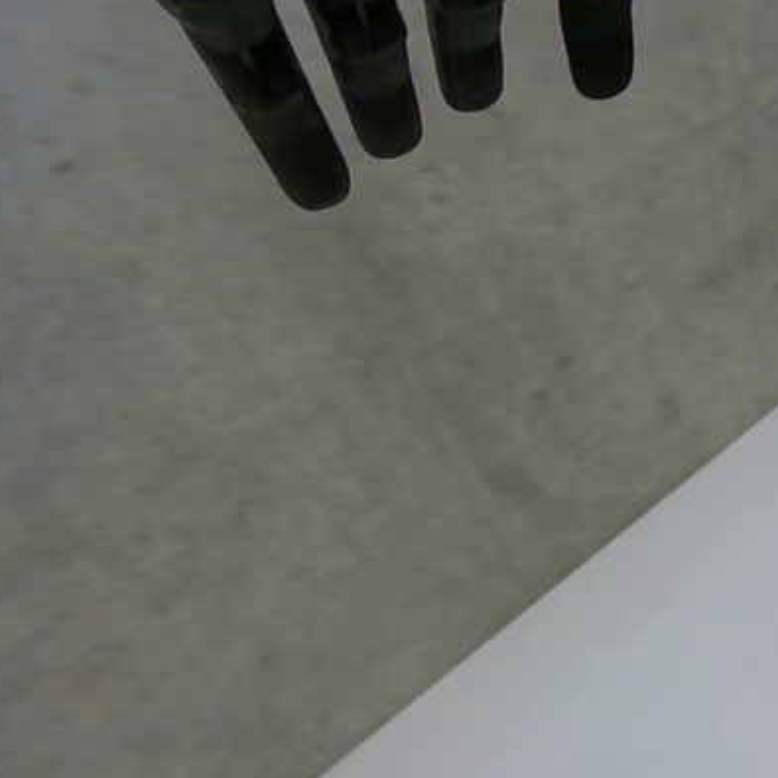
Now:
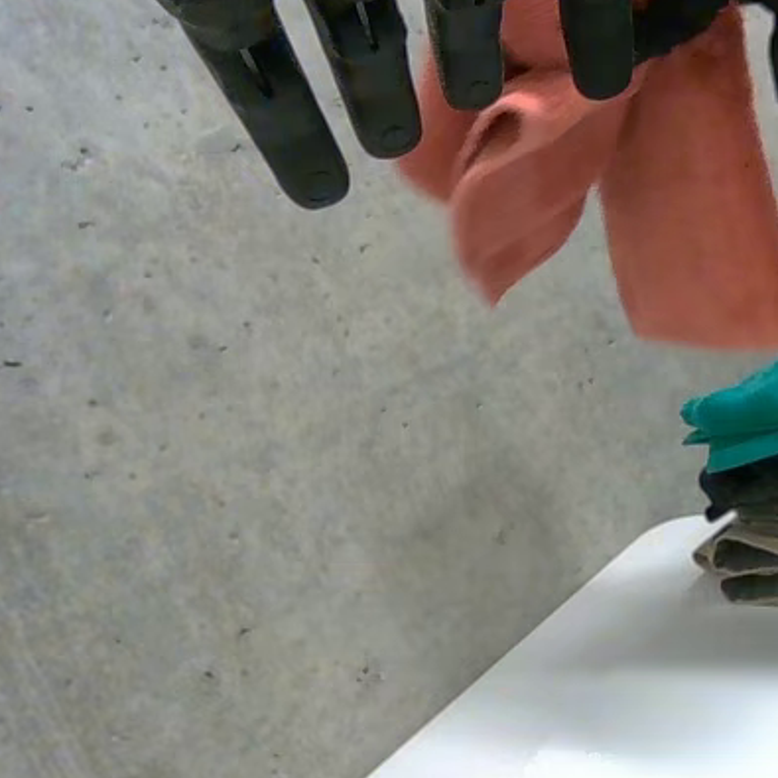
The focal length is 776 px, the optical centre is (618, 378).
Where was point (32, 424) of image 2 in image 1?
[384, 189]
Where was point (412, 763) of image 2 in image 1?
[715, 474]
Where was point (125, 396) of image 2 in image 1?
[446, 163]
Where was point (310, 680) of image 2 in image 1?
[621, 405]
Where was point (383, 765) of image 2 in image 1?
[689, 479]
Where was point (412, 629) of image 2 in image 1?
[704, 367]
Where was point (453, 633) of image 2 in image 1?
[741, 373]
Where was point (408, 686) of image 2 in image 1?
[705, 416]
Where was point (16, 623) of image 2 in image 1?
[400, 345]
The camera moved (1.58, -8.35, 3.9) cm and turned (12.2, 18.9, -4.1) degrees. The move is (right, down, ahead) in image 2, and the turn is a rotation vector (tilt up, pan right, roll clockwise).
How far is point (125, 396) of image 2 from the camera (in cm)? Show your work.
Match in image 1: (446, 163)
Lens distortion: small
With the camera's turn undone = (446, 163) rotated by (-12.2, -18.9, 4.1) degrees = (170, 295)
Disparity in y = 295 − 396 = -101 px
Pixels from centre = 295 − 378 = -83 px
Depth = (focal length × move down − pixels from centre × move ahead) ÷ disparity = (776 × (-8.35) − (-83) × 3.9) ÷ (-101) = (-6479.6 − (-323.7)) ÷ (-101) = -6155.9 ÷ (-101) = 60.9 cm
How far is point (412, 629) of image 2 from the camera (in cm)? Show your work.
Match in image 1: (704, 367)
Lens distortion: small
With the camera's turn undone = (704, 367) rotated by (-12.2, -18.9, 4.1) degrees = (438, 534)
Disparity in y = 534 − 629 = -95 px
Pixels from centre = 534 − 378 = 156 px
Depth = (focal length × move down − pixels from centre × move ahead) ÷ disparity = (776 × (-8.35) − 156 × 3.9) ÷ (-95) = (-6479.6 − 608.4) ÷ (-95) = -7088 ÷ (-95) = 74.6 cm
